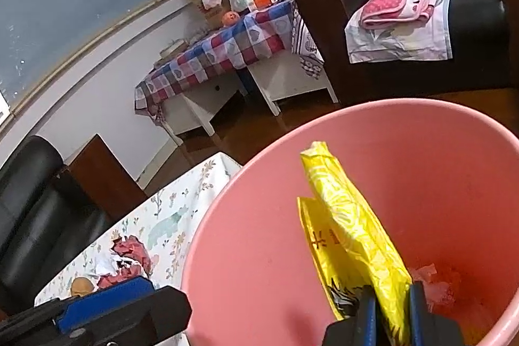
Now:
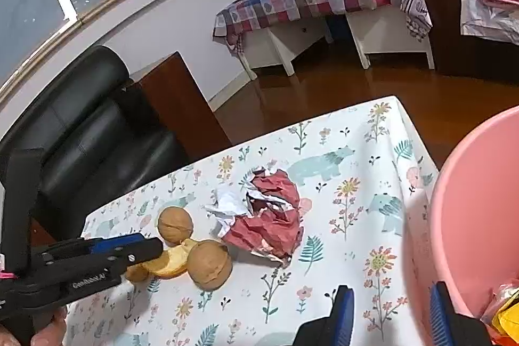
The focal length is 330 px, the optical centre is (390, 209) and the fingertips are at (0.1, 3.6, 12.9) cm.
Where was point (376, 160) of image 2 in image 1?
[195, 213]
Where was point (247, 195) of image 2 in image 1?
[113, 259]
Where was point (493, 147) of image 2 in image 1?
[265, 177]
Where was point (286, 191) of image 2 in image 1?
[136, 251]
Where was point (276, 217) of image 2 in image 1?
[127, 272]
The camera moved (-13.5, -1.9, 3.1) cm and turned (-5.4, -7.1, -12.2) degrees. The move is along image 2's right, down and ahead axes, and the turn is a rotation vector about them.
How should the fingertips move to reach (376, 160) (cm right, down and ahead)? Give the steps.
Match in image 1: (195, 213)
Lens distortion: too large to triangulate
Depth ≈ 26.4 cm
Right of the camera = (x - centre x) × depth / focal length = (376 - 390) × 26.4 / 330 = -1.1 cm
Down from the camera = (y - centre y) × depth / focal length = (160 - 209) × 26.4 / 330 = -3.9 cm
From the fingertips = (right, down, depth) - fingertips = (-1.1, -3.9, 26.4) - (0.1, 3.6, 12.9) = (-1.2, -7.5, 13.5) cm
If I closed now, would that point be between the fingertips? no
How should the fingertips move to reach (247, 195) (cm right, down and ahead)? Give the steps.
Match in image 1: (113, 259)
Lens distortion: too large to triangulate
Depth ≈ 25.0 cm
Right of the camera ≈ -11.7 cm
Down from the camera ≈ -1.2 cm
From the fingertips = (right, down, depth) - fingertips = (-11.7, -1.2, 25.0) - (0.1, 3.6, 12.9) = (-11.8, -4.8, 12.1) cm
If I closed now, would that point be between the fingertips? no
